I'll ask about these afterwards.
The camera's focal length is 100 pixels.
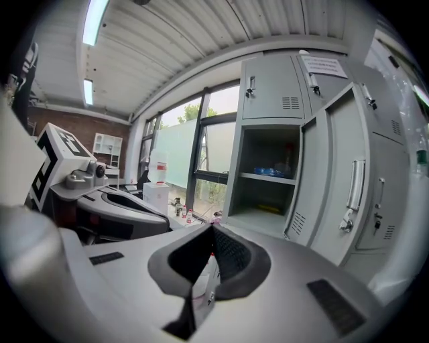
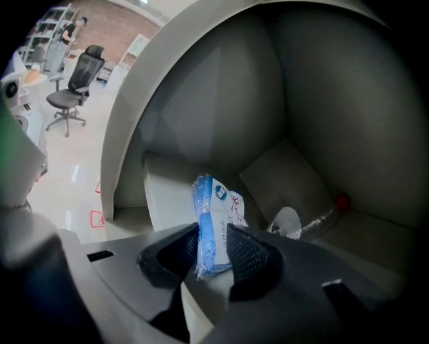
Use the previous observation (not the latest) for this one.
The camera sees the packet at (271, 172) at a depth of 0.4 m.
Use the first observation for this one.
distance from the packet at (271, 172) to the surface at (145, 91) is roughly 3.2 m
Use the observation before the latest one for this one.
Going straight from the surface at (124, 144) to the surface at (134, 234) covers 4.6 m.
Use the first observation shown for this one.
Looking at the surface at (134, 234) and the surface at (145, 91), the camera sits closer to the surface at (134, 234).
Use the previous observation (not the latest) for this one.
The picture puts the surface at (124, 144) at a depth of 3.0 m.
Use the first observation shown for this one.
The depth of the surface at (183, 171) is 1.8 m.
